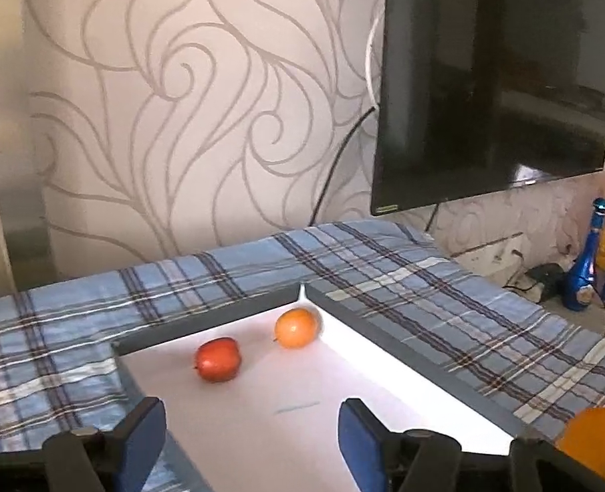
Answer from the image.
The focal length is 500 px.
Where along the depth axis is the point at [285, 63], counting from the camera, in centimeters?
Around 66.1 centimeters.
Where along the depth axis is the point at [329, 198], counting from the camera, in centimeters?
Around 79.0 centimeters.
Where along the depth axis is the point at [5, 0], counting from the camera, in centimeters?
Around 38.0 centimeters.
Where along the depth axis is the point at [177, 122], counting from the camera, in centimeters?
Around 60.3 centimeters.
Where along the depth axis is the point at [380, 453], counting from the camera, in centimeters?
Around 10.6 centimeters.
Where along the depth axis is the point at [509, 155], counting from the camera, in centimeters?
Around 91.3 centimeters.
